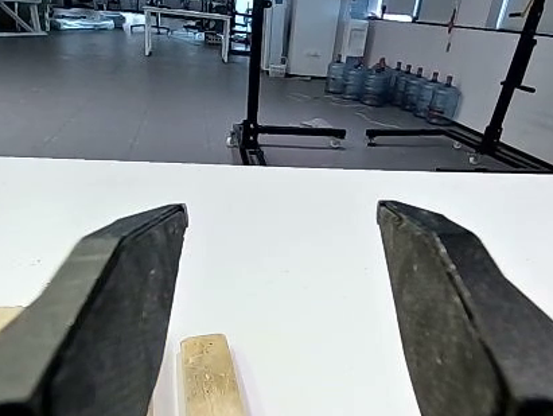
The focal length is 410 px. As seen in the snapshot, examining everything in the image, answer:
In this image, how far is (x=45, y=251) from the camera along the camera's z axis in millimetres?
284

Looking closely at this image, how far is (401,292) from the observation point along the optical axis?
0.281ft

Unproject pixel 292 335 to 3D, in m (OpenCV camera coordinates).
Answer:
(0.009, 0.074, 0.239)

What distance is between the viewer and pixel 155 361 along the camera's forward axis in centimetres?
8.2

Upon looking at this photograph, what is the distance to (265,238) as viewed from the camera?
13.00 inches

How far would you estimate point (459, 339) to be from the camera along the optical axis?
0.203ft

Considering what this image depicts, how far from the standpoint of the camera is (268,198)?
0.397 metres

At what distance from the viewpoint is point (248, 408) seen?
0.194 meters

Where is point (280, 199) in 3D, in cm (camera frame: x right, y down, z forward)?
(0.4, -0.8, 39.7)

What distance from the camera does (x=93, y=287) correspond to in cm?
6.2

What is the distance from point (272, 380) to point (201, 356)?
3.9 cm

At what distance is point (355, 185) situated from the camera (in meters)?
0.449

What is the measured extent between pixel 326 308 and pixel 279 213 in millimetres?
127

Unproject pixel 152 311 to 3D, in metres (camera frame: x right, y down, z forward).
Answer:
(-0.025, 0.020, 0.081)
